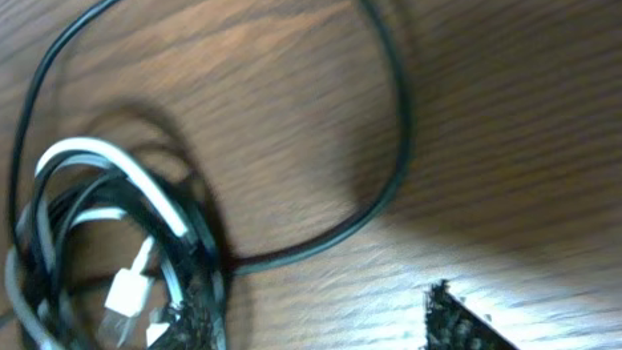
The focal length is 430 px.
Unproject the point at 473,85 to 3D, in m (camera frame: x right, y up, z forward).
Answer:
(0.050, 0.028, 0.134)

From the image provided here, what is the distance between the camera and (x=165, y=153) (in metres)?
0.188

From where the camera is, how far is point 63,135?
21.8 centimetres

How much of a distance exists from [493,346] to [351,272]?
0.275 feet

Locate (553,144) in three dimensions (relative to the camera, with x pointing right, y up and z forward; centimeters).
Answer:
(7.0, 0.9, 12.5)

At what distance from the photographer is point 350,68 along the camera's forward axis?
15.2 cm

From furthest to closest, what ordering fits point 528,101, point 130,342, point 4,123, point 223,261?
point 4,123 → point 130,342 → point 223,261 → point 528,101

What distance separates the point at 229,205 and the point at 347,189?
0.051m

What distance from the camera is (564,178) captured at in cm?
12.4

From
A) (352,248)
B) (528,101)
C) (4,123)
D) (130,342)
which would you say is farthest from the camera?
(4,123)

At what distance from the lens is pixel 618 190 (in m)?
0.118

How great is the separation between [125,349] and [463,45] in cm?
19.3

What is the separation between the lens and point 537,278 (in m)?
0.127

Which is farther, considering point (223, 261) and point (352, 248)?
point (223, 261)

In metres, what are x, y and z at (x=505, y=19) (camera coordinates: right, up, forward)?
(0.059, 0.047, 0.131)

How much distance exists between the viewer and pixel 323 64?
0.156 metres

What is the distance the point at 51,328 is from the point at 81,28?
14.5 centimetres

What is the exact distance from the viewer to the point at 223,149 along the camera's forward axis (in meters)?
0.175

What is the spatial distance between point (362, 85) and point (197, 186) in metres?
0.081

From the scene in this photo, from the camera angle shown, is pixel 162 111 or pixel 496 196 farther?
pixel 162 111

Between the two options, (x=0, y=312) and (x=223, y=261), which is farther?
(x=0, y=312)

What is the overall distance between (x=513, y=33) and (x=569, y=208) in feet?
0.176

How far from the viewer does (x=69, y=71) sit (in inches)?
8.47
